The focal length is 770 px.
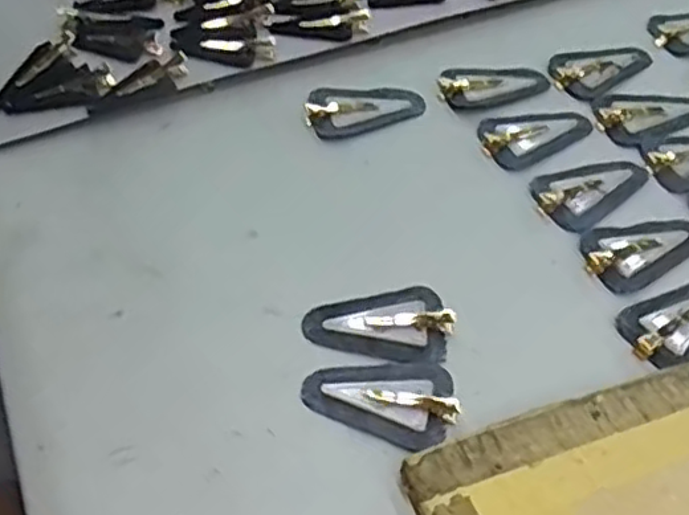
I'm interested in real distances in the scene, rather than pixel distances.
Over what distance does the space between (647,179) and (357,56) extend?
0.188 m

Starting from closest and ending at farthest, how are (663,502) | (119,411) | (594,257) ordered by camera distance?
1. (663,502)
2. (119,411)
3. (594,257)

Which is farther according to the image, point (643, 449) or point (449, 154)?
point (449, 154)

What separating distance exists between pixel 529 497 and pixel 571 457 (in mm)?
27

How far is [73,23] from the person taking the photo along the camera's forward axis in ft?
1.589

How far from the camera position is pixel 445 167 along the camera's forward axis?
1.431ft

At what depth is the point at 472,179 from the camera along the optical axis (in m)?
0.431

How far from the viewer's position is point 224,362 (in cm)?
35.8

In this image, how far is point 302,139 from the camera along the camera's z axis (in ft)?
1.484

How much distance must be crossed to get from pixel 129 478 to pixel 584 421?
0.197 metres

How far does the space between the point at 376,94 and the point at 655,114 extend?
0.549ft

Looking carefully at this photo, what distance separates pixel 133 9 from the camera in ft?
1.654

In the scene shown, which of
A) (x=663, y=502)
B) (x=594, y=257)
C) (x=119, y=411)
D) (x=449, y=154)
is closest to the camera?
(x=663, y=502)

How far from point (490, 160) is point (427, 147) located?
0.037 meters

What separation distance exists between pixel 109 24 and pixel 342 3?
5.69 inches

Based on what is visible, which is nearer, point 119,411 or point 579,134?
point 119,411

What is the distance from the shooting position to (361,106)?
1.518 ft

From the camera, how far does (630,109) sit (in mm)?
462

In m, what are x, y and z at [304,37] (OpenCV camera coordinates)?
(-0.024, -0.134, 0.487)

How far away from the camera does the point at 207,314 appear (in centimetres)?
37.4

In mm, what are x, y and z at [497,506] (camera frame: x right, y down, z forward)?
(62, 100, 301)

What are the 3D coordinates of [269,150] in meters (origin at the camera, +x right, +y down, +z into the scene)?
(-0.042, -0.060, 0.442)

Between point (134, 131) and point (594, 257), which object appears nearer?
point (594, 257)
